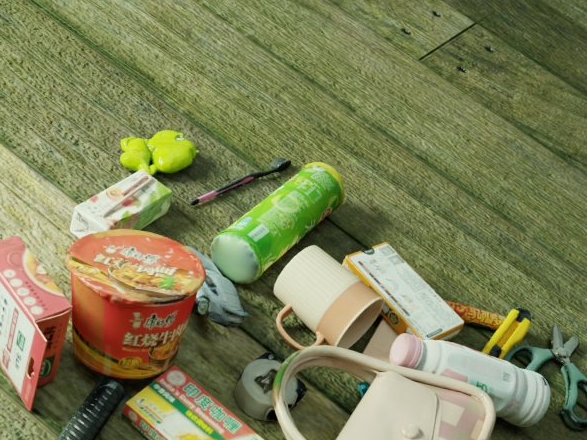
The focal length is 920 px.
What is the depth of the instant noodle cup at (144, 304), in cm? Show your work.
Edges: (135, 229), (135, 379)
True span ≈ 15.4 cm
Span in pixels = 379 - 229 = 150 px
Distance = focal length × true span / span in pixels = 920 × 15.4 / 150 = 94.5 cm
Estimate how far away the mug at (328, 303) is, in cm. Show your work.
Edges: (279, 274), (359, 339)
True span ≈ 12.1 cm
Span in pixels = √((359 - 279)² + (339 - 274)²) = 103 px
Distance = focal length × true span / span in pixels = 920 × 12.1 / 103 = 108.1 cm
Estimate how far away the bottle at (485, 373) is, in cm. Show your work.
Edges: (396, 337), (546, 412)
True span ≈ 19.3 cm
Span in pixels = √((546 - 396)² + (412 - 337)²) = 168 px
Distance = focal length × true span / span in pixels = 920 × 19.3 / 168 = 105.7 cm
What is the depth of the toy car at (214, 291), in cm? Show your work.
Edges: (193, 248), (226, 326)
True span ≈ 9.8 cm
Span in pixels = √((226 - 193)² + (326 - 248)²) = 85 px
Distance = focal length × true span / span in pixels = 920 × 9.8 / 85 = 106.1 cm
